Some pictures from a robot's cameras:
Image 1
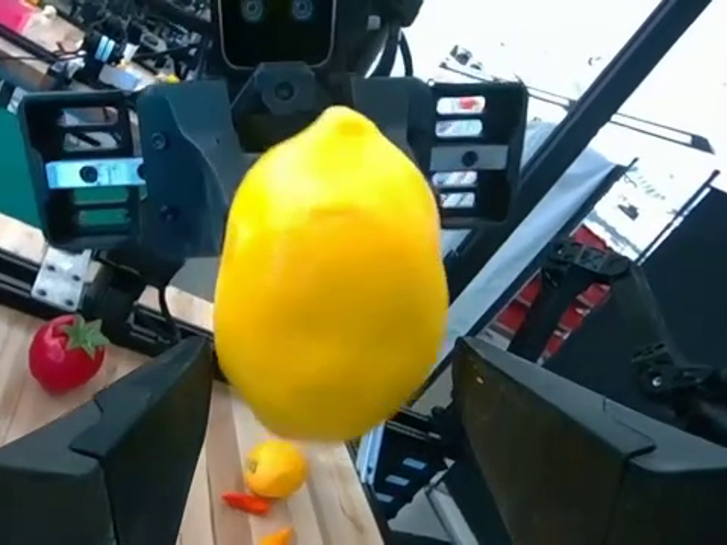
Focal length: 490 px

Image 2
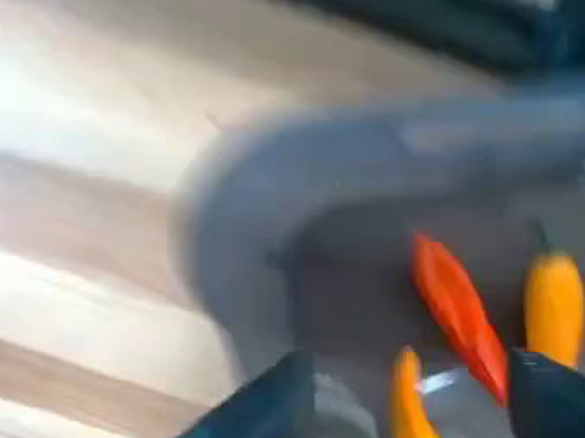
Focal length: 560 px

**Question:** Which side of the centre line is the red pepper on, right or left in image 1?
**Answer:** left

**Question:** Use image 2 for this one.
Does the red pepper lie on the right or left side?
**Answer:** right

